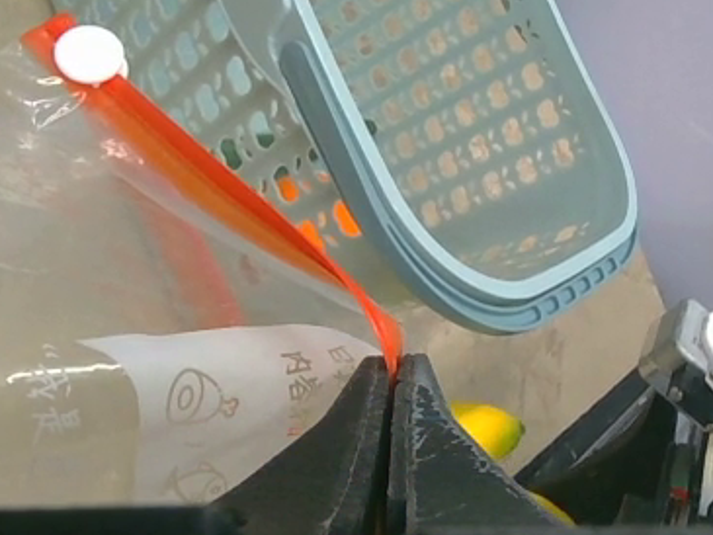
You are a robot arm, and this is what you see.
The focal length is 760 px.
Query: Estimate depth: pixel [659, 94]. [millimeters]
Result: It's 744 mm away.
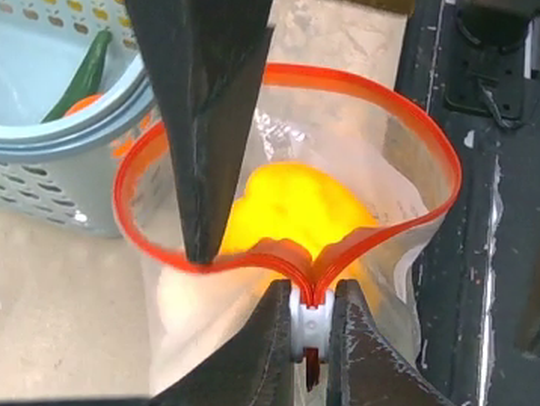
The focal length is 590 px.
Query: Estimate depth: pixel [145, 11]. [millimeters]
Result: It's 112 mm away.
